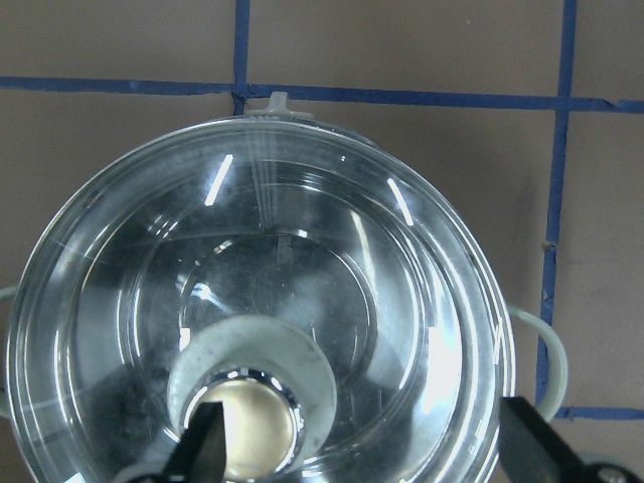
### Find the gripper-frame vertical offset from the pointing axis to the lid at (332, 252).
Up: 3.7 centimetres.

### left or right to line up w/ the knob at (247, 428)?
Left.

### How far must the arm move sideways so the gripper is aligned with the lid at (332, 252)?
Left: 0.7 centimetres.

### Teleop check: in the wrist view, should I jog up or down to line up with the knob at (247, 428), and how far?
Down: 0.7 centimetres.

